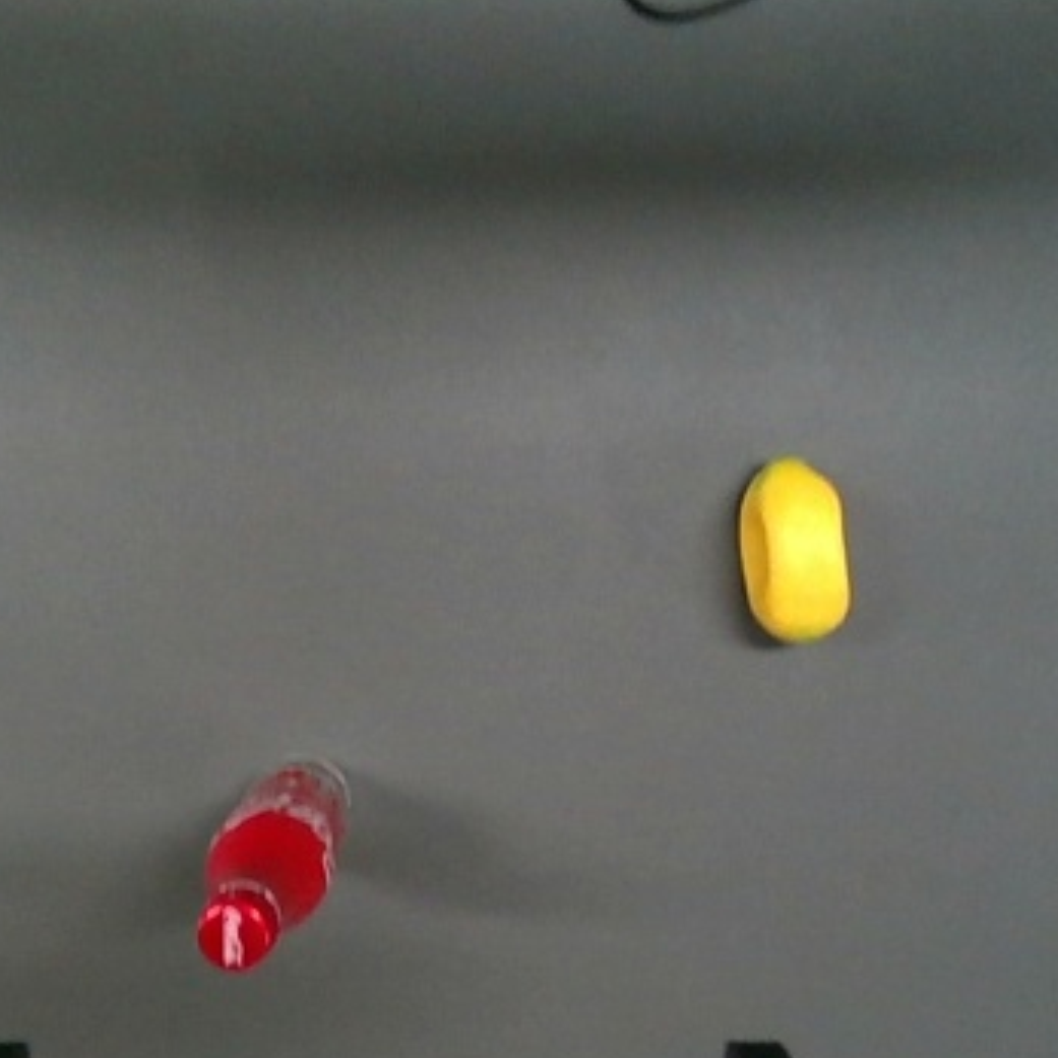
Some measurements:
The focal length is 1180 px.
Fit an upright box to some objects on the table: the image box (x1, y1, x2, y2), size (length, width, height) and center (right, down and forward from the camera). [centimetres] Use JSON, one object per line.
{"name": "red bottle", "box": [198, 759, 348, 973], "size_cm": [4.3, 4.2, 18.9], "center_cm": [-10.4, 13.0, 49.1]}
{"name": "yellow computer mouse", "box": [738, 457, 851, 643], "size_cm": [8.5, 4.1, 5.1], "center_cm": [12.2, 1.1, 57.3]}

